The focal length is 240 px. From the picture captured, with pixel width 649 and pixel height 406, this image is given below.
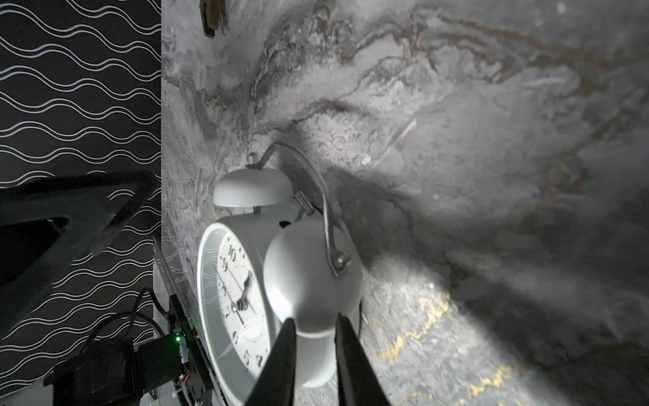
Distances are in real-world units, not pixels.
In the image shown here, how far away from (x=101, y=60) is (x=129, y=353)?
482 millimetres

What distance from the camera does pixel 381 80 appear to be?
119 mm

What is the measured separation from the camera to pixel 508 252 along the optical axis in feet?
0.29

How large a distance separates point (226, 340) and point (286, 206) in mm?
123

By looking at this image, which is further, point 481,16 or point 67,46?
point 67,46

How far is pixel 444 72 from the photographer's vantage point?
0.10 meters

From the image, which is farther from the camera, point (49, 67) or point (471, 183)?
point (49, 67)

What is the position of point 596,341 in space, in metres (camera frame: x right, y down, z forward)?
(0.081, 0.038, 0.076)

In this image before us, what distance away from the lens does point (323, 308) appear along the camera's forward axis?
0.322ft

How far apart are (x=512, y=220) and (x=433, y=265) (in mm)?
34

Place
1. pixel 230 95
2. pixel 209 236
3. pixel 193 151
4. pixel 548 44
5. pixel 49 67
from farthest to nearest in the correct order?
1. pixel 49 67
2. pixel 193 151
3. pixel 230 95
4. pixel 209 236
5. pixel 548 44

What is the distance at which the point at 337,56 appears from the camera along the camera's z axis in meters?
0.14

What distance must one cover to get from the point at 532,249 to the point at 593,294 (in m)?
0.02

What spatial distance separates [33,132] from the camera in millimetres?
412

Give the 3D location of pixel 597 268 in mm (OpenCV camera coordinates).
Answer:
(80, 18, 74)

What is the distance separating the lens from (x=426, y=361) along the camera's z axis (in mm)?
114

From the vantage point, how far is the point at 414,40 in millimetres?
106

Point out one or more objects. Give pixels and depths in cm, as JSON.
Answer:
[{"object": "alarm", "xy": [312, 281], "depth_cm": 10.1}]
